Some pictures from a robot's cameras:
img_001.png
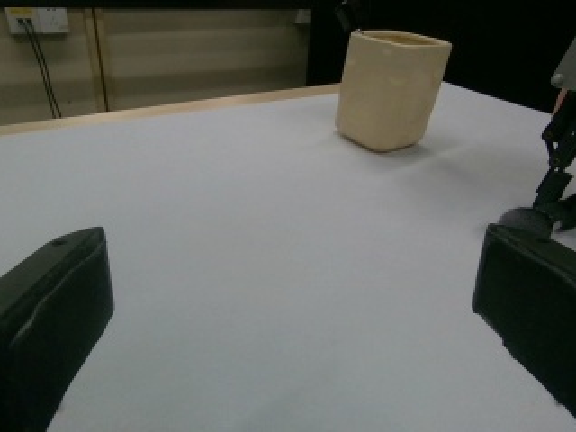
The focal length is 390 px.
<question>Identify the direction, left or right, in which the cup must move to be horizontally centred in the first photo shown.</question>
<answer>left</answer>
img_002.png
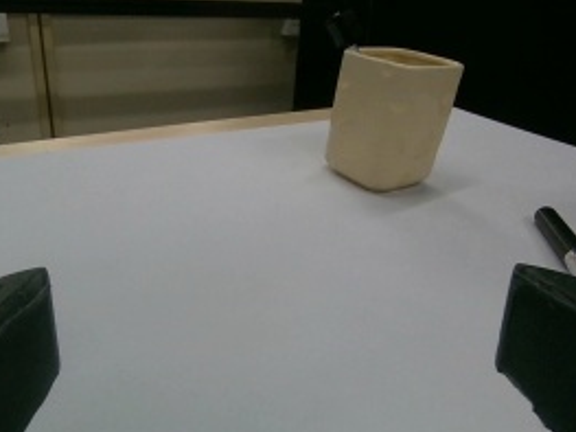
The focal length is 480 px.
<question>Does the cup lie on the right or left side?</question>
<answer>right</answer>
